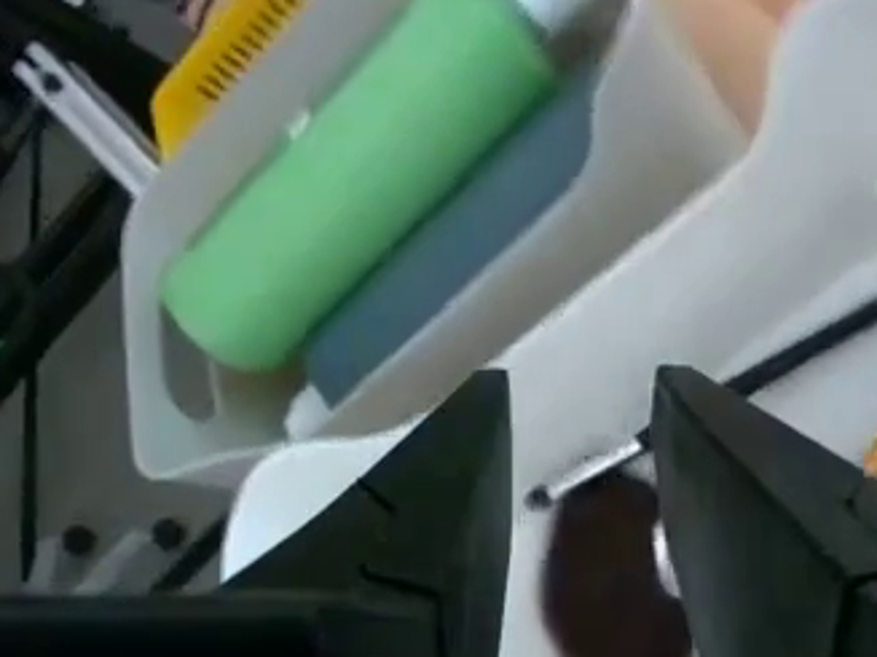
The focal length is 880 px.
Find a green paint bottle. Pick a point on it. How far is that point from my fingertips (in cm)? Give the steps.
Where the fingertips would meet: pixel (597, 423), depth: about 10.9 cm
Green paint bottle: pixel (366, 167), depth: about 25.1 cm
Forward = object depth - fingertip depth = 25.1 - 10.9 = 14.2 cm
Right of the fingertips: about -5.3 cm
Down from the fingertips: about -4.9 cm
Straight-line distance = sqrt(forward^2 + right^2 + down^2) = sqrt(14.2^2 + (-5.3)^2 + (-4.9)^2) = 15.9 cm
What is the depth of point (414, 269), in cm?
25.7
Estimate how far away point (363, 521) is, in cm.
6.8
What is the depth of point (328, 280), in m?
0.265
